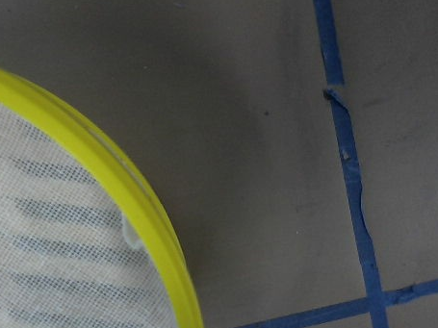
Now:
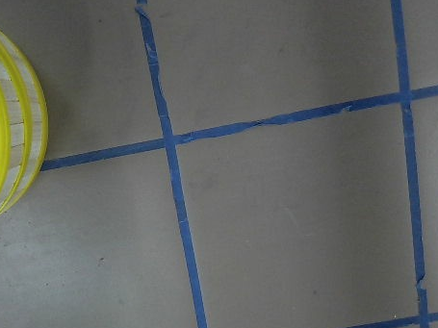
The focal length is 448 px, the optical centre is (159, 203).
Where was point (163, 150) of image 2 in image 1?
[366, 316]
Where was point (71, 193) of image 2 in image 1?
out of view
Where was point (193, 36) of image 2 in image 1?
[417, 134]
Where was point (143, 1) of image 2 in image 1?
[338, 81]
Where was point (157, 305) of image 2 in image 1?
out of view
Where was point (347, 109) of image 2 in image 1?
out of view
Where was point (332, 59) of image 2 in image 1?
out of view
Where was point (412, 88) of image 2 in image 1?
out of view
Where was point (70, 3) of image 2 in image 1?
[217, 86]
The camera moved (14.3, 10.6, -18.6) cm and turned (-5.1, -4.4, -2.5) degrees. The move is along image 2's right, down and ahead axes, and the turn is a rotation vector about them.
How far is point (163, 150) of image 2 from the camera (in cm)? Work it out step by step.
Same point in image 1: (366, 316)
Lens distortion: small
With the camera's turn undone = (366, 316) rotated by (5.1, 4.4, 2.5) degrees = (400, 288)
Shift in x = 400 - 163 = 237 px
Pixels from centre = 400 - 159 = 241 px
Depth = (focal length · move right - pixels from centre · move ahead) / shift = (448 · 14.3 - 241 · (-18.6)) / 237 = (6406.4 - (-4482.6)) / 237 = 10889 / 237 = 45.9 cm
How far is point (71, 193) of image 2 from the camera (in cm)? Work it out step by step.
Same point in image 1: out of view, so can't triangulate
Depth ≈ 47.0 cm
